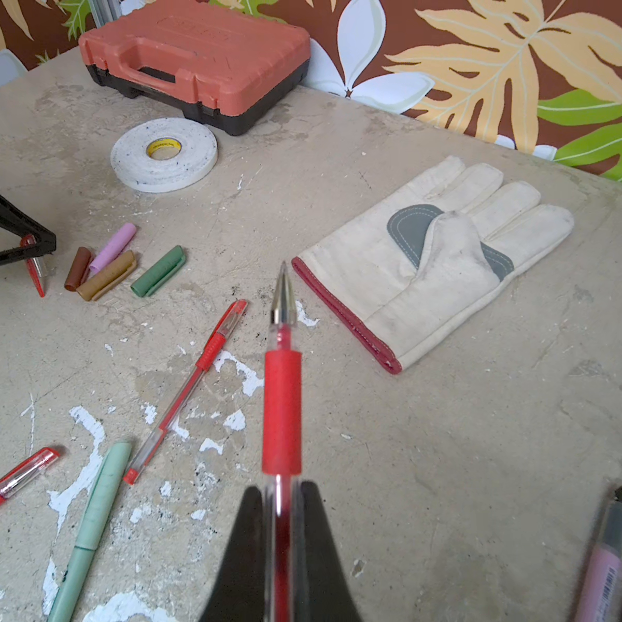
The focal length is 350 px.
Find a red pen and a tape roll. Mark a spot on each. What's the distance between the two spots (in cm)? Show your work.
Red pen: pixel (232, 316), depth ≈ 28.5 cm
Tape roll: pixel (145, 173), depth ≈ 38.0 cm
Offset in the image plane ≈ 17.7 cm
Depth offset = 38.0 - 28.5 = 9.5 cm
Total distance = sqrt(offset in the image plane^2 + depth offset^2) = sqrt(17.7^2 + 9.5^2) = 20.1 cm
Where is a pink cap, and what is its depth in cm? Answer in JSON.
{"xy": [111, 251], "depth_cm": 32.2}
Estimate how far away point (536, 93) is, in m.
0.398
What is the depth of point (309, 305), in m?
0.299
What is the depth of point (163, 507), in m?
0.221
